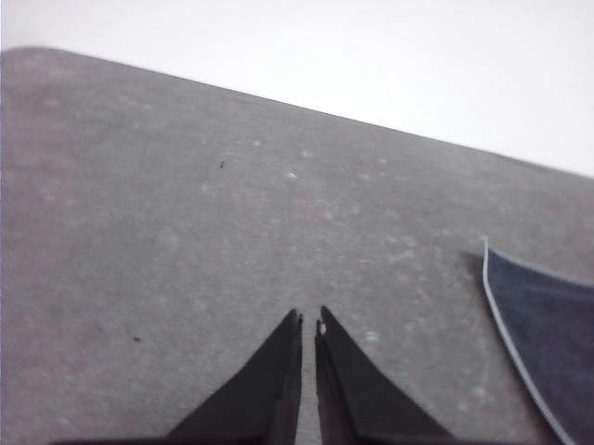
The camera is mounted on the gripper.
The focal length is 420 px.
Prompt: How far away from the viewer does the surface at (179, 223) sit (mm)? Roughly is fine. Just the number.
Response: 356

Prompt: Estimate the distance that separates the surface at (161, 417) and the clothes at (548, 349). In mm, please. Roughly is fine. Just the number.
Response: 290

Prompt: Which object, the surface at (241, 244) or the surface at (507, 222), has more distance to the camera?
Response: surface at (507, 222)

